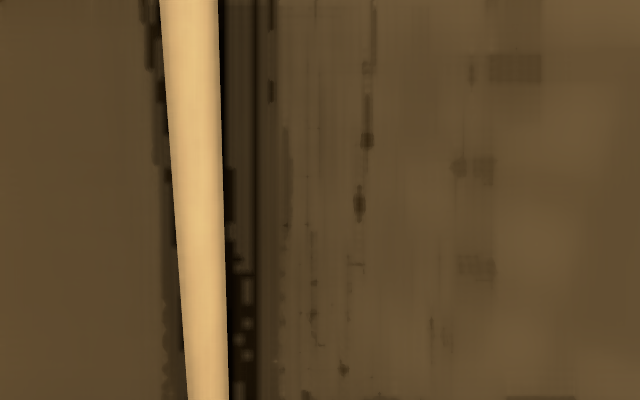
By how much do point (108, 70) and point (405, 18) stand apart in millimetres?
78

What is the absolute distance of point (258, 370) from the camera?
29.9 cm

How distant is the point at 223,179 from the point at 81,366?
446mm

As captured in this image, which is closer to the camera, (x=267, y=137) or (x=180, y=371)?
(x=267, y=137)

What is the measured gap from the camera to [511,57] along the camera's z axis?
0.182ft

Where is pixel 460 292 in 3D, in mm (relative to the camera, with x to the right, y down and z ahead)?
(30, 20, 69)

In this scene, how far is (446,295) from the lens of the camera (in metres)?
0.073

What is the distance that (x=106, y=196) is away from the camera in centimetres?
7.4

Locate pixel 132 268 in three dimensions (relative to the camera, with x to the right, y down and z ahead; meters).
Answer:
(-0.059, 0.022, 0.102)

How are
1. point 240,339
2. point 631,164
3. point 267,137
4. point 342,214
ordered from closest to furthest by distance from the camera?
point 631,164 → point 342,214 → point 267,137 → point 240,339

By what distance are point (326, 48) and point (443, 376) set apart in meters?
0.114

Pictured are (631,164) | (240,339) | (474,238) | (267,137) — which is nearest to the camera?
(631,164)

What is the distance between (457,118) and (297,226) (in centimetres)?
11.4

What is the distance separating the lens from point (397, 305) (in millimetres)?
90

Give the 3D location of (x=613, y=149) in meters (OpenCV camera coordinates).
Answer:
(0.039, -0.007, 0.043)

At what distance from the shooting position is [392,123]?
0.288 ft

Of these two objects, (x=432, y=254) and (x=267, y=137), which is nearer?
(x=432, y=254)

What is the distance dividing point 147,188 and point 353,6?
0.398ft

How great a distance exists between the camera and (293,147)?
6.59 inches

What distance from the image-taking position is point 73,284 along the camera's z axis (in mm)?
50

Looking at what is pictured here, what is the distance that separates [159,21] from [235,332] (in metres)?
0.405

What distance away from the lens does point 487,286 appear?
2.46 inches

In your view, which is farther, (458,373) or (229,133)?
(229,133)
